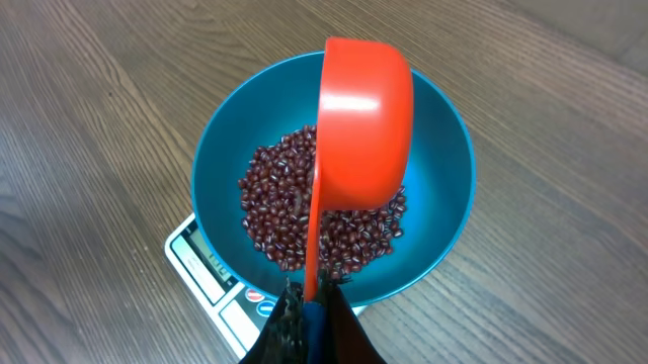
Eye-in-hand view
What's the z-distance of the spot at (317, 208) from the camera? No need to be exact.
I'd estimate 4 inches.

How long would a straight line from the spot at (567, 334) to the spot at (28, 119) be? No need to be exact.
The distance is about 22 inches.

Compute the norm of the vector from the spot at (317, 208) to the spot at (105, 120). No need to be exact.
They're about 14 inches apart.

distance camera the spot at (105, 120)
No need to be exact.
That's 14 inches.

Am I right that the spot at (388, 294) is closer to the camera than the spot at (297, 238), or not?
Yes

